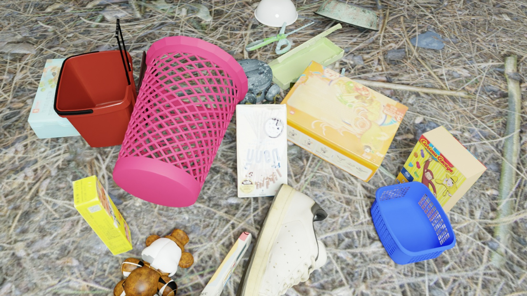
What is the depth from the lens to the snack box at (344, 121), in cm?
67.9
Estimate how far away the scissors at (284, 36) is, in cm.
85.3
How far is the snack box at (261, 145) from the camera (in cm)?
61.4
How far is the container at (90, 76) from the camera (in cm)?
63.2
